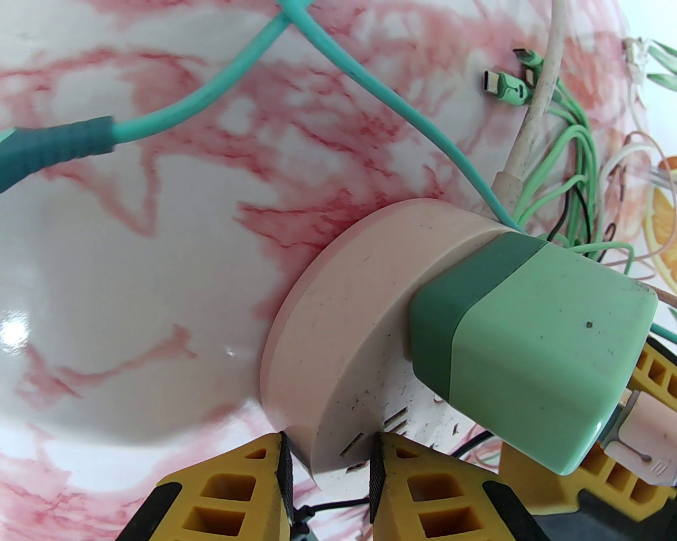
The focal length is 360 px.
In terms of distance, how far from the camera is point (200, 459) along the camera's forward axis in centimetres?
9.6

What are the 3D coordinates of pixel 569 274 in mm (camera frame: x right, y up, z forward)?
(51, -1, 62)

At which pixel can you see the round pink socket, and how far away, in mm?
(365, 317), 71 mm

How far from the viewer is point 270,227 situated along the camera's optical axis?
0.266ft

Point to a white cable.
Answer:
(534,105)

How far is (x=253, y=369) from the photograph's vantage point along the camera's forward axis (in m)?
0.094

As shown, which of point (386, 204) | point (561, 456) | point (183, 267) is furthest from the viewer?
point (386, 204)

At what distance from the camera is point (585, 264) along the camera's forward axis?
0.207ft

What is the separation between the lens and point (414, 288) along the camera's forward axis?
0.232ft

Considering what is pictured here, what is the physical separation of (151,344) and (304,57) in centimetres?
7.4

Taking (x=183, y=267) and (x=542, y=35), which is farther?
(x=542, y=35)

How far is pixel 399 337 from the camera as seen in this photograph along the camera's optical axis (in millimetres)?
74

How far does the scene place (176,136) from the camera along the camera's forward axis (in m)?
0.061

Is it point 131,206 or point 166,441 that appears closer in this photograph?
point 131,206

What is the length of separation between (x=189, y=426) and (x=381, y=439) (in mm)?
53

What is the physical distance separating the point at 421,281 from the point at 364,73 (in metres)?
0.052

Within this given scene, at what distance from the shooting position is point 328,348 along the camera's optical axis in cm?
7.4

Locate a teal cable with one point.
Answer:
[376, 89]

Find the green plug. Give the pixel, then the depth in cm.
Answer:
(539,343), 5.2 cm

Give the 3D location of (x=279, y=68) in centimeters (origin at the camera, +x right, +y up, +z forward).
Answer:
(-1.0, 4.4, 6.7)

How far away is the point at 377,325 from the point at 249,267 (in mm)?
33
